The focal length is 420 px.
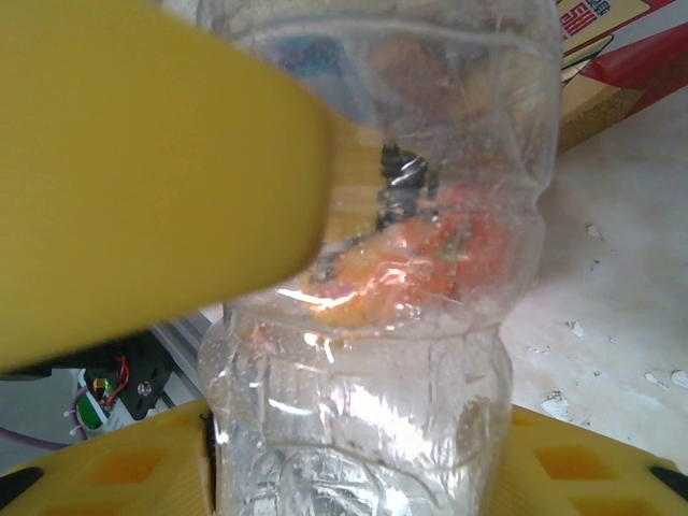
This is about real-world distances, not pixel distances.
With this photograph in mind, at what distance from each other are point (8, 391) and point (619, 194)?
2.454 ft

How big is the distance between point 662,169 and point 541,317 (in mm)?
99

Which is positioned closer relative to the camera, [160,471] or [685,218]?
[160,471]

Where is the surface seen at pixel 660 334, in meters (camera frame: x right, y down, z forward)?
(0.155, 0.035, 0.205)

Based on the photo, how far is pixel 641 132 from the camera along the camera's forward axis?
22.7cm

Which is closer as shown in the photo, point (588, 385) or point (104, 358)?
point (588, 385)

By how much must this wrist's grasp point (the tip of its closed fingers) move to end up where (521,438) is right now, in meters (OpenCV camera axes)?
(0.030, -0.005, -0.021)

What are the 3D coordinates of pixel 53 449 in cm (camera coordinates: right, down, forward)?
(-35.1, 22.6, 50.4)

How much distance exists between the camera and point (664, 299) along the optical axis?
20.7 centimetres

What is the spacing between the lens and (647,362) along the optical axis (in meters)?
0.205

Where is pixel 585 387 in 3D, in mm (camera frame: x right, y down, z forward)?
(125, 65, 217)

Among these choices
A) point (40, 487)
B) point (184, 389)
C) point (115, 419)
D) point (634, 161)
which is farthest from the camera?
point (115, 419)

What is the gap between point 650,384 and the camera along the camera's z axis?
0.203 m

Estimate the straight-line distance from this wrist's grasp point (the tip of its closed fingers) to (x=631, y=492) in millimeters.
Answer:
53

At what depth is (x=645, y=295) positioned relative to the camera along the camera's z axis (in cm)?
21.1

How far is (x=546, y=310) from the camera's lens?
235 millimetres

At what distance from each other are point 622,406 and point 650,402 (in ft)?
0.039

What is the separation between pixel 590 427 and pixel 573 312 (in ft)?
0.193

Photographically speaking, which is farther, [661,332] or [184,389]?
[184,389]

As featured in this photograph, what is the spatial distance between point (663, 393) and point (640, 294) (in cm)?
4.9

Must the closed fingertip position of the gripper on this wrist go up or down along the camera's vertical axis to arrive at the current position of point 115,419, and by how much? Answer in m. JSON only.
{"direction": "down", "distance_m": 0.129}

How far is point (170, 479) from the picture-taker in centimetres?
6.7

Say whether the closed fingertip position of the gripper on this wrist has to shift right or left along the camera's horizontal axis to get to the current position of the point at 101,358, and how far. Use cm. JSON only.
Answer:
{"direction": "left", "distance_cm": 25.3}

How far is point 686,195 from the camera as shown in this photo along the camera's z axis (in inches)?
8.29

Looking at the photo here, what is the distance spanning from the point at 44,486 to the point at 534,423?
0.264 ft

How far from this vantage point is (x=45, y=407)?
0.536 m

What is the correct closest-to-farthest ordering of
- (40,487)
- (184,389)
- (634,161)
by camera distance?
(40,487) → (634,161) → (184,389)
